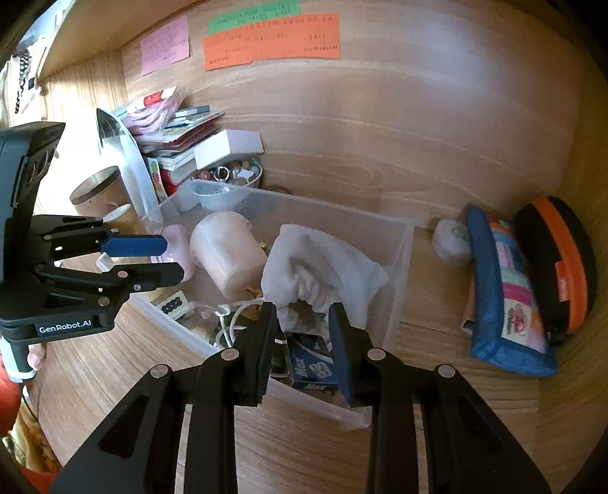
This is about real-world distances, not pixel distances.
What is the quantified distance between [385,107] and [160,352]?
1.149 ft

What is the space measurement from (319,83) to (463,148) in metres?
0.187

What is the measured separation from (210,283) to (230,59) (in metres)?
0.305

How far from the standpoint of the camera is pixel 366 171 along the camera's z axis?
28.4 centimetres

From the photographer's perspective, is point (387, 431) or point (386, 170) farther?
point (386, 170)

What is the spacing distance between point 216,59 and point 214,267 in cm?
30.2

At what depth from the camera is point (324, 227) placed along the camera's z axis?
22.4 cm

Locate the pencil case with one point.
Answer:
[505,300]

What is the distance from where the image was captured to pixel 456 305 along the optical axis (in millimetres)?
209

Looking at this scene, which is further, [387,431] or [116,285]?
[116,285]

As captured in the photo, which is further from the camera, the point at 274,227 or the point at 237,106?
the point at 237,106

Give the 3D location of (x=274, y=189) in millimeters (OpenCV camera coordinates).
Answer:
(-39, -98, 349)

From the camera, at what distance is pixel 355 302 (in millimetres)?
161

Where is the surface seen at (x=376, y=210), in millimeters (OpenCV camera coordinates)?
(107, -60, 315)

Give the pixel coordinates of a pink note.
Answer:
(165, 45)

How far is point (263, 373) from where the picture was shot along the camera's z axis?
73 millimetres

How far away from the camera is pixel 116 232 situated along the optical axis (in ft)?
0.464

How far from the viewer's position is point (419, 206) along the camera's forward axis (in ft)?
0.924

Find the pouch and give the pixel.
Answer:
(558, 262)

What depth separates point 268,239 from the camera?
271 mm
